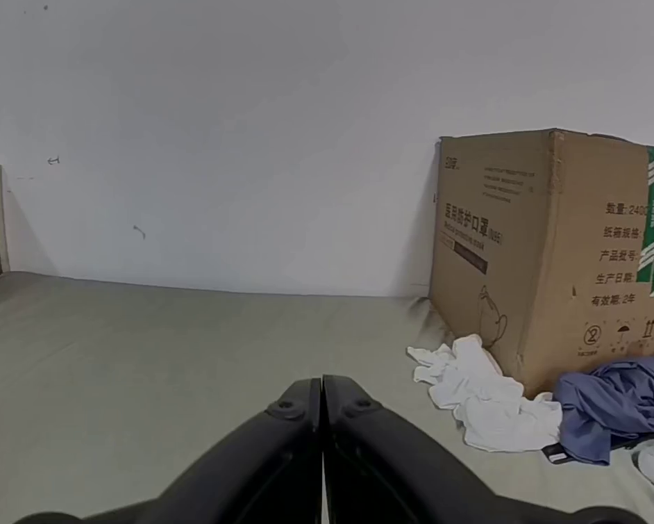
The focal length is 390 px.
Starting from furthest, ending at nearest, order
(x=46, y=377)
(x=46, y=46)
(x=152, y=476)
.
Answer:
(x=46, y=46) > (x=46, y=377) > (x=152, y=476)

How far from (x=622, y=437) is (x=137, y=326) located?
1052 mm

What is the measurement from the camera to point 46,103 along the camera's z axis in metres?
1.05

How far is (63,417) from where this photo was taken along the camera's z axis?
541mm

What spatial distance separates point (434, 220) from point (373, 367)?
56.9cm

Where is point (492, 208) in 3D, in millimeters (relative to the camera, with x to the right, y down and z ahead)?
(348, -105, 777)

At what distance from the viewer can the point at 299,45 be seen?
1034 millimetres

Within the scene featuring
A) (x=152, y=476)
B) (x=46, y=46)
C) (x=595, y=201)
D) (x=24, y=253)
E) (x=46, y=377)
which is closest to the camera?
(x=152, y=476)

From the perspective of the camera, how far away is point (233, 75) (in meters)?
1.05

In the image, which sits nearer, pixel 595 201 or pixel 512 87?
pixel 595 201

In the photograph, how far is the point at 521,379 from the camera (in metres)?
0.65

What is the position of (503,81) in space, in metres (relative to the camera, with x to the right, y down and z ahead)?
(0.559, -0.551, 1.067)

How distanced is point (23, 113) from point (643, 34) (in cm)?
230.4

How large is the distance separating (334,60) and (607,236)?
0.87 m

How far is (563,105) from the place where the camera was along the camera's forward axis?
1.08m

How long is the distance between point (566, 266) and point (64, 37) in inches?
60.82

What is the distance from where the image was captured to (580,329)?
0.62 metres

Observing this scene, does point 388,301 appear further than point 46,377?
Yes

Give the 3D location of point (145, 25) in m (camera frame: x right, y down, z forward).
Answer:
(-0.576, -0.720, 0.996)

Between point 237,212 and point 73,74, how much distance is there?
0.74m

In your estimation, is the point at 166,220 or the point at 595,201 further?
the point at 166,220

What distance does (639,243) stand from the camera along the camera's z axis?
576 millimetres

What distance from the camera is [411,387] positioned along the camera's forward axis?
2.416 ft
